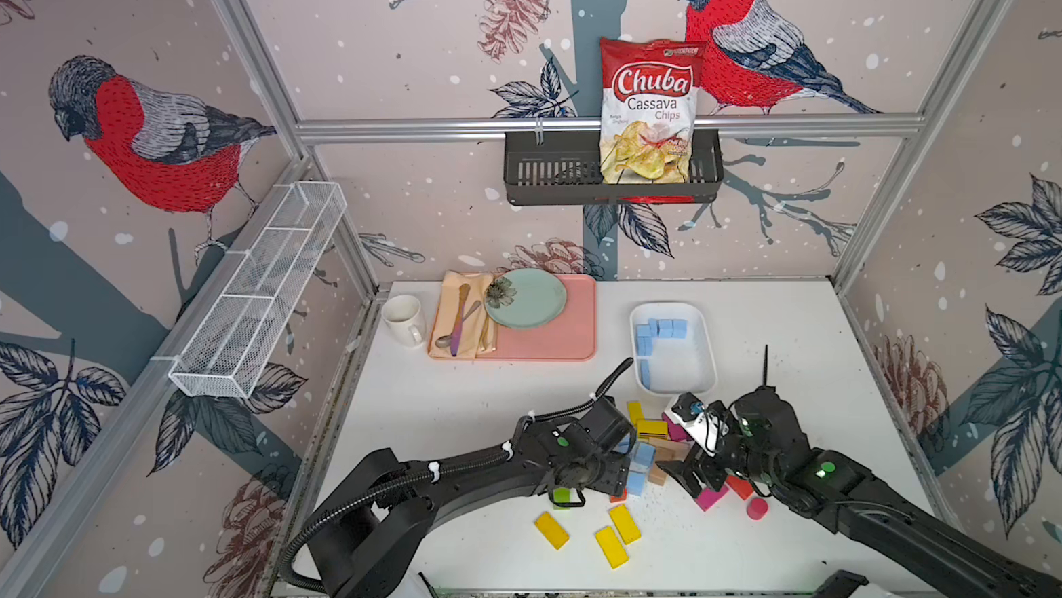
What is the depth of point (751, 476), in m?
0.659
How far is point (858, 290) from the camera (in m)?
1.214
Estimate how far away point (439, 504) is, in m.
0.465
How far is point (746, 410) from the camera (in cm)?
62.3
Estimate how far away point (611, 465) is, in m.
0.768
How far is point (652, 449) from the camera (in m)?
0.915
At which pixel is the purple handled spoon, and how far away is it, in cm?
(464, 288), 121.1 cm
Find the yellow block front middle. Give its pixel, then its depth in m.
(614, 552), 0.826 m
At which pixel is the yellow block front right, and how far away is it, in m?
(627, 527), 0.850 m
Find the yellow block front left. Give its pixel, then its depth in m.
(557, 537), 0.839 m
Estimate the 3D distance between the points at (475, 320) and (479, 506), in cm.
66.6
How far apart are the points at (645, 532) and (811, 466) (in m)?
0.360
